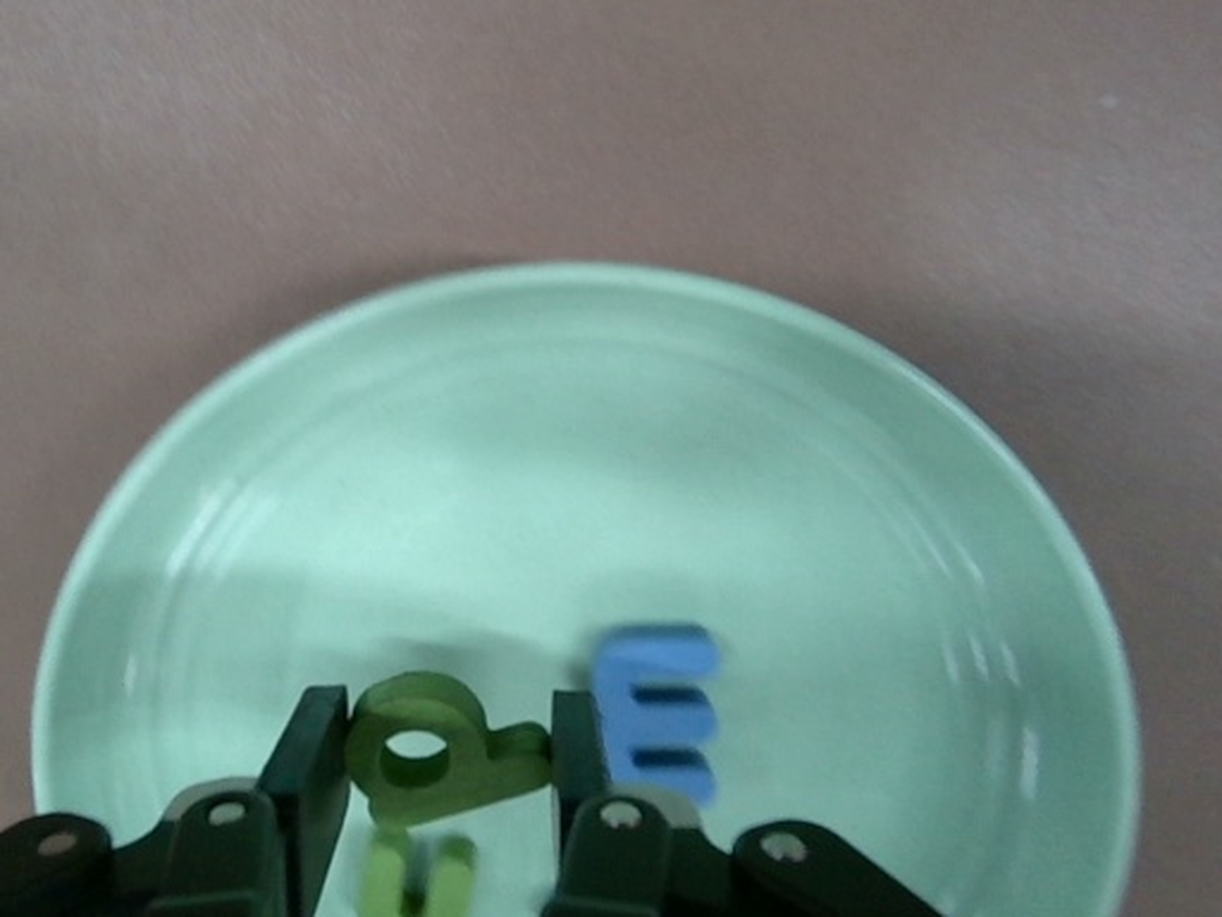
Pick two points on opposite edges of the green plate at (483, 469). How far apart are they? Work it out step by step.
Real size: about 17.8 cm
Edges: (101, 509), (1124, 670)
Size in the image = sqrt((1124 - 101)^2 + (670 - 509)^2) = 1036 px
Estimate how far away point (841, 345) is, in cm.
14.8
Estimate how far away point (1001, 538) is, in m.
0.16
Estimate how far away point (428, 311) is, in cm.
15.4
